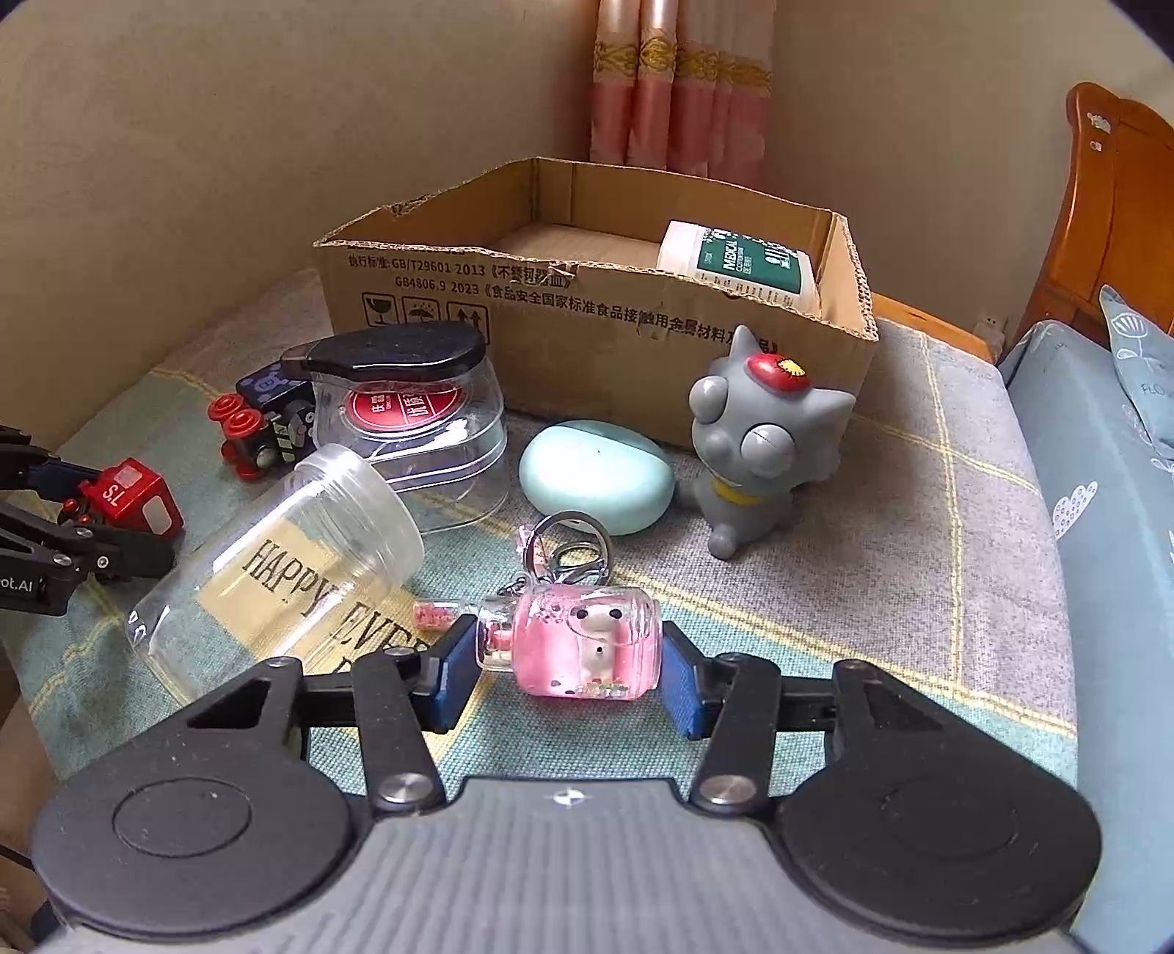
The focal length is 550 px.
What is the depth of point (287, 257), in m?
0.390
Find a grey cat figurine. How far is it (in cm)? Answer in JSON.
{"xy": [764, 441], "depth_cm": 16.2}
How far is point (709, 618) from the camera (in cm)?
18.2
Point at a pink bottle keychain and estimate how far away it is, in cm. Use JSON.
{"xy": [580, 643], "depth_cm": 12.7}
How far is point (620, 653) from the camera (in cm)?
12.7
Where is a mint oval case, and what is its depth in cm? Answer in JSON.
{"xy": [595, 478], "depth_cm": 19.8}
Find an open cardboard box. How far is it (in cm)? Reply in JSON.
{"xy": [588, 309], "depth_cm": 20.4}
